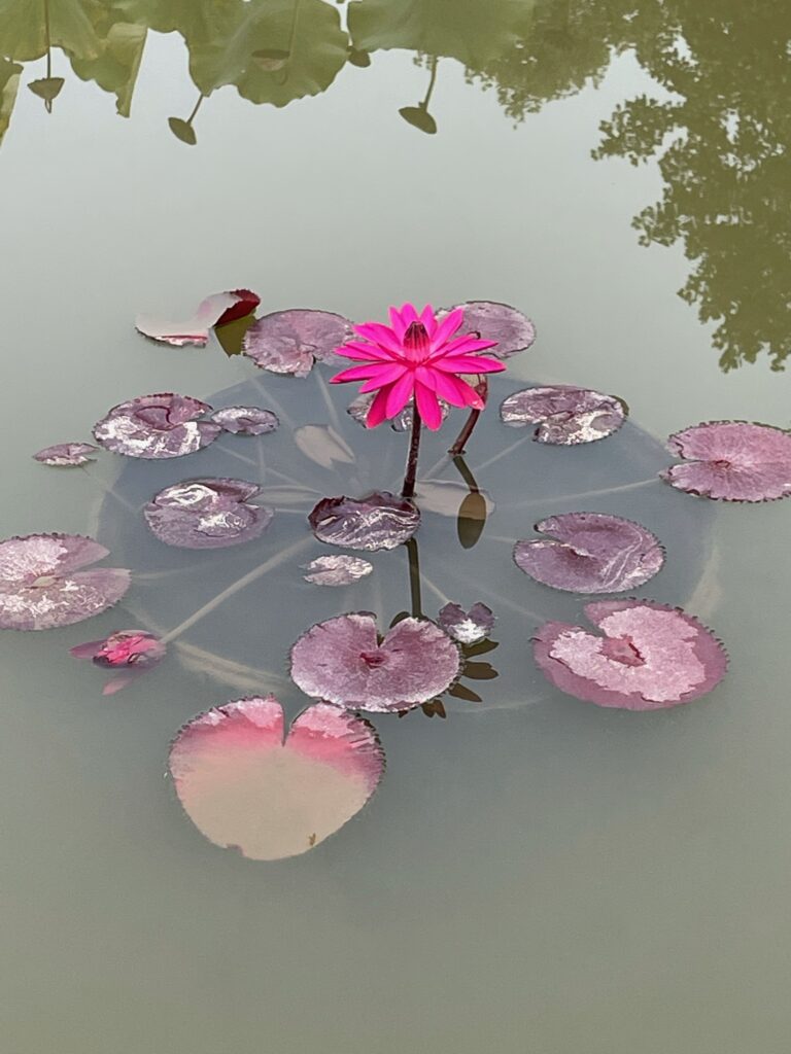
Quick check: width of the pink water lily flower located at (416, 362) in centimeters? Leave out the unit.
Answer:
20
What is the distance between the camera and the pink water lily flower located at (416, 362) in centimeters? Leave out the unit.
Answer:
206
